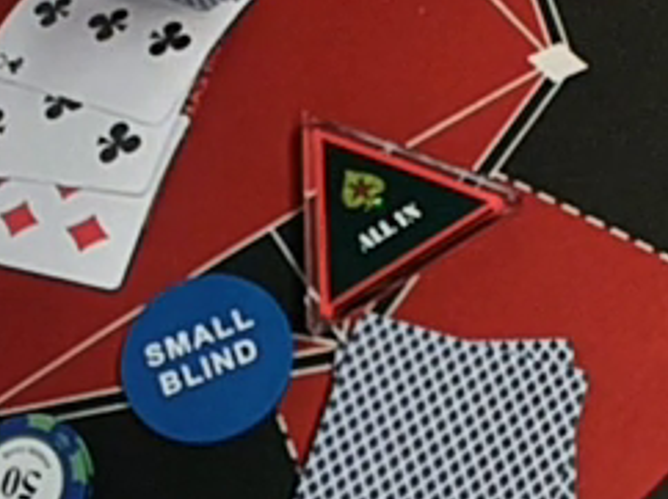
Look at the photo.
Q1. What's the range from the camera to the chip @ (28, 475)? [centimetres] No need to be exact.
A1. About 25 cm.

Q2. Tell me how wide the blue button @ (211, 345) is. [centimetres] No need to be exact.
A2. About 5 cm.

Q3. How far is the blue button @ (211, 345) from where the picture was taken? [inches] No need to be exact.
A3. About 10 in.

